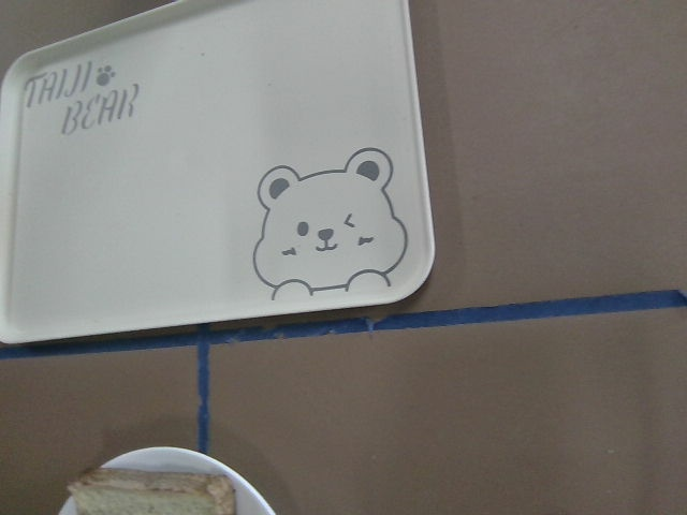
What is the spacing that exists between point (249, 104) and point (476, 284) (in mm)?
226

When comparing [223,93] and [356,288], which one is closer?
[356,288]

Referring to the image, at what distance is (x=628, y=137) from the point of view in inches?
11.89

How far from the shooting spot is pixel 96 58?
45.6 centimetres

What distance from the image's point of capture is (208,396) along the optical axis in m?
0.356

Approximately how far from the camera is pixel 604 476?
0.273 m

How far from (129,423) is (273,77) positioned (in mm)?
287

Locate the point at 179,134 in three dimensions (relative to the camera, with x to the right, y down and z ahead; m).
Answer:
(-0.136, -0.100, 0.410)

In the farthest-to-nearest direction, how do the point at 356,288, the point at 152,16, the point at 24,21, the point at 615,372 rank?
the point at 24,21 → the point at 152,16 → the point at 356,288 → the point at 615,372

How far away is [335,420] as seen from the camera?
0.324 m

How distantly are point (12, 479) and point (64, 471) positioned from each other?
0.054 m

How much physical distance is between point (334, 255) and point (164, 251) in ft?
0.468

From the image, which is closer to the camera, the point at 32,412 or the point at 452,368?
the point at 452,368

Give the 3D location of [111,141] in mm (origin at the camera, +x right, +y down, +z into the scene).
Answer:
(-204, -100, 432)

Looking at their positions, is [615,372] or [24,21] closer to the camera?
[615,372]

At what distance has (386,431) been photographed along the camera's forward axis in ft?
1.026

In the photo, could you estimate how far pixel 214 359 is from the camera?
1.180ft

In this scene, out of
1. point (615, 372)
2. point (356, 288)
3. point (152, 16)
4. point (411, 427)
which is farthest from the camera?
point (152, 16)

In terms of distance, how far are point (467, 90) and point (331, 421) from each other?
0.788 ft

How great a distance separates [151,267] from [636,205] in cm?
34.2

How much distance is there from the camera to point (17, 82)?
0.478 metres

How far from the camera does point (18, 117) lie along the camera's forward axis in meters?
0.471

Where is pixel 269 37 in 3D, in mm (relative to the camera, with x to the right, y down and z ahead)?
(-60, -177, 400)
